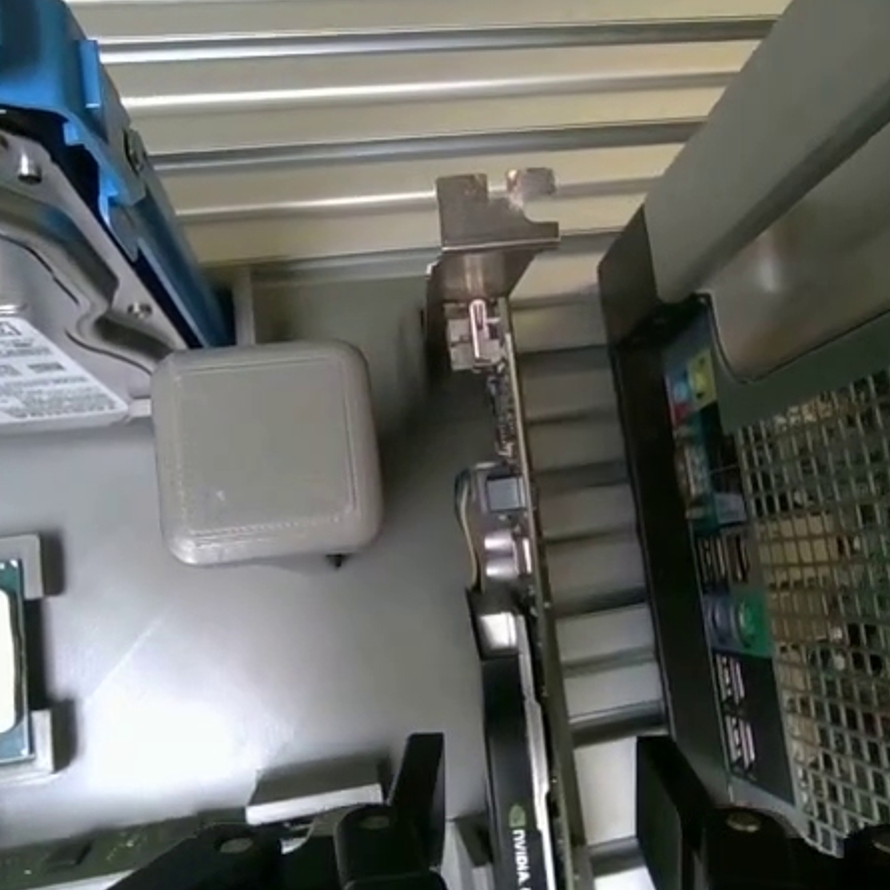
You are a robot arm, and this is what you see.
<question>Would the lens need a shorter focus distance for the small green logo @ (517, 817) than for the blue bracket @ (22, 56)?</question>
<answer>No</answer>
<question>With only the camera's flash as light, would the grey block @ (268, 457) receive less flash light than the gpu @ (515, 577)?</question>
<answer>No</answer>
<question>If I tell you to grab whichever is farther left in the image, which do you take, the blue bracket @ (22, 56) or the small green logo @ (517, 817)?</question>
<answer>The blue bracket</answer>
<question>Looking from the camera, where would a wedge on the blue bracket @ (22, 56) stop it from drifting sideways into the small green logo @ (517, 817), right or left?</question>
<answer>Right</answer>
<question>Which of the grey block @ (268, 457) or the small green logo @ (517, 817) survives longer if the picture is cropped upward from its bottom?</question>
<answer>The grey block</answer>
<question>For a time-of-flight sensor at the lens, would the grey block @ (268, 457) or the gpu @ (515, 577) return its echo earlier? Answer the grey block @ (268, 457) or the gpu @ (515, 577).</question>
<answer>The grey block</answer>
